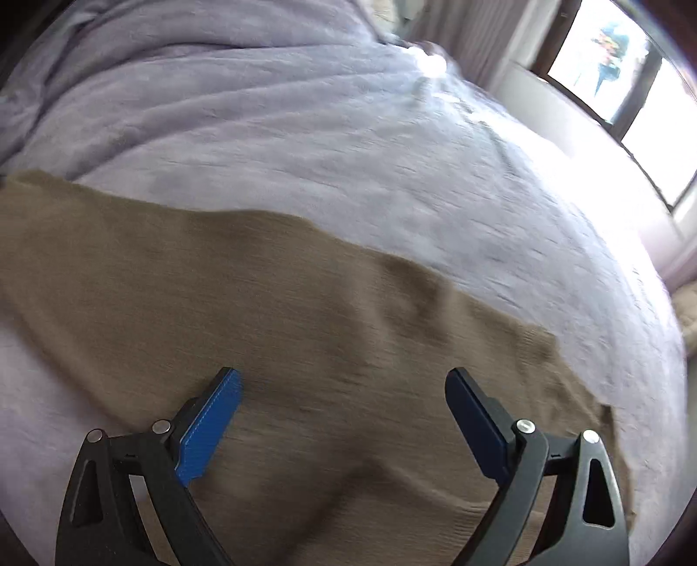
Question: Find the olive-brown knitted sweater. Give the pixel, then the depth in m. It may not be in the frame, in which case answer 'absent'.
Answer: (283, 314), 0.122 meters

